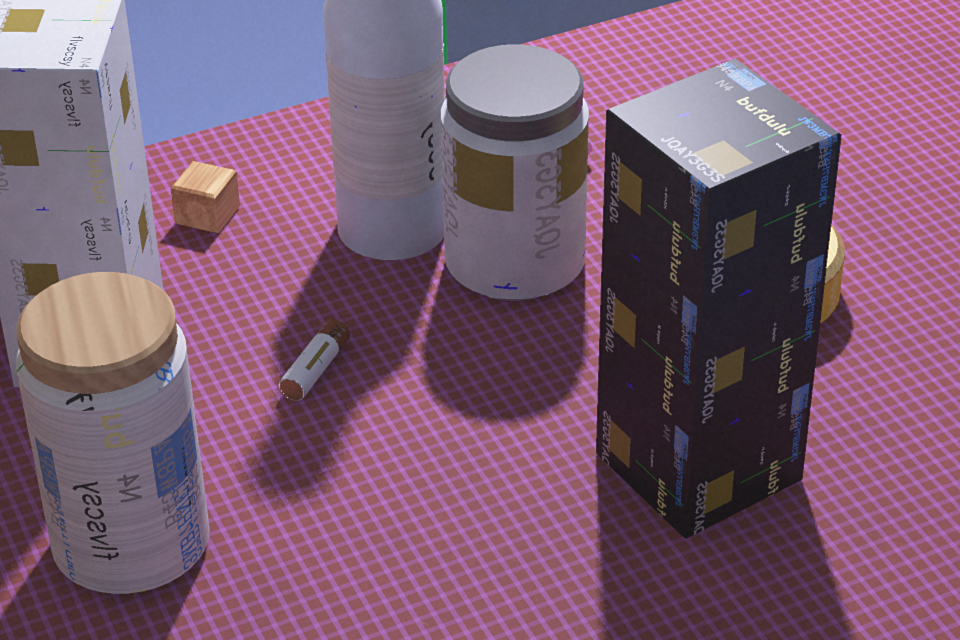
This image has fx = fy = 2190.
Input: Which is at less depth: the battery at (314, 360) or the jar at (113, 431)?
(1) the jar
(2) the battery
Output: 1
Input: 200 cm — is the box at (711, 291) closer than that to the camera?
(1) No
(2) Yes
Output: 2
Input: So how far away from us is the point at (454, 439) in this picture?
(1) 62 cm
(2) 182 cm
(3) 106 cm
Output: 3
